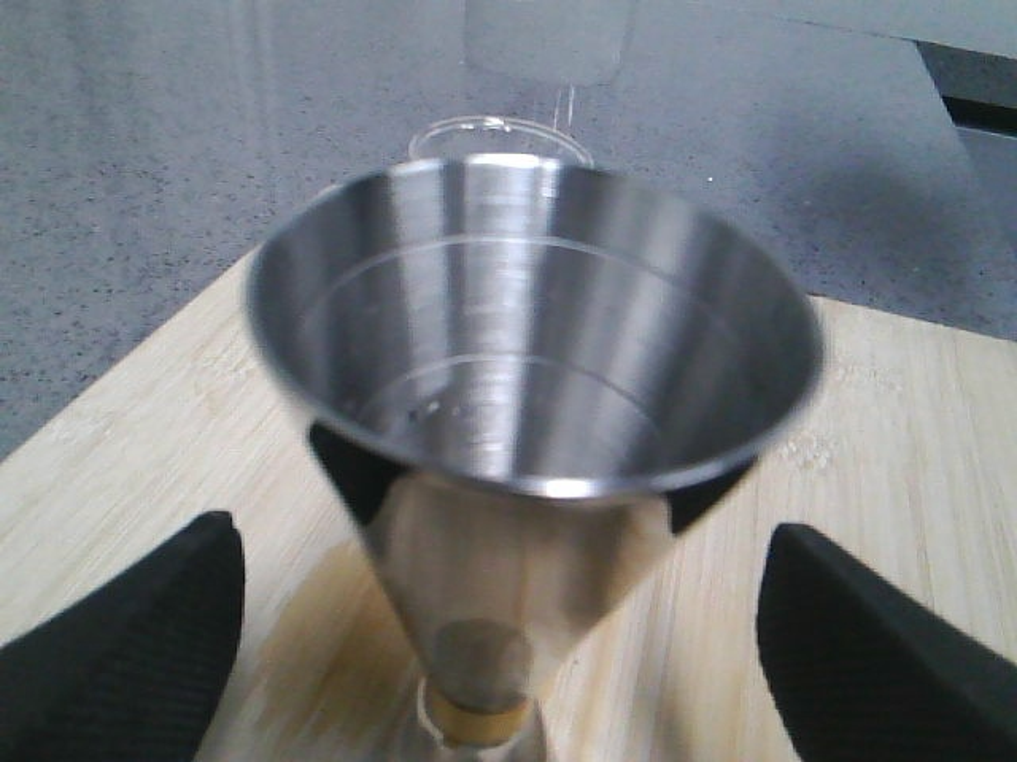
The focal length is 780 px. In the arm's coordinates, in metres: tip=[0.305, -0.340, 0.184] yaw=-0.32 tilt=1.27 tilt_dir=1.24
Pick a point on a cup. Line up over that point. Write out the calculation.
Cup: pixel (526, 350)
Where the gripper would land: (506, 571)
Offset right in the image ~ 0.001 m
Offset up in the image ~ 0.008 m
Image right, in the arm's axes = (cos(yaw), sin(yaw)) = (cos(-0.32), sin(-0.32)) = (0.949, -0.315)
Image up, in the arm's axes = (-sin(yaw), cos(yaw)) = (0.315, 0.949)
Move = offset right * image right + offset up * image up = 0.001 * (0.949, -0.315) + 0.008 * (0.315, 0.949) = (0.003, 0.007) m
Target = tip + move = (0.305, -0.340) + (0.003, 0.007) = (0.308, -0.333) m
Length of the move = sqrt(0.003**2 + 0.007**2) = 0.008 m
Lined up to begin with (within 0.02 m)? 0.008 < 0.02, so yes
